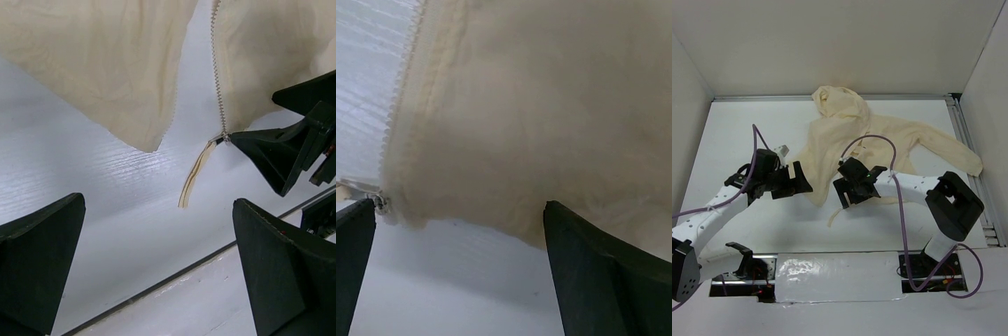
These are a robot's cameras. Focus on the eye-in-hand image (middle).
The separation between the fingertips and the zipper slider near 380,199 measures 42 millimeters.
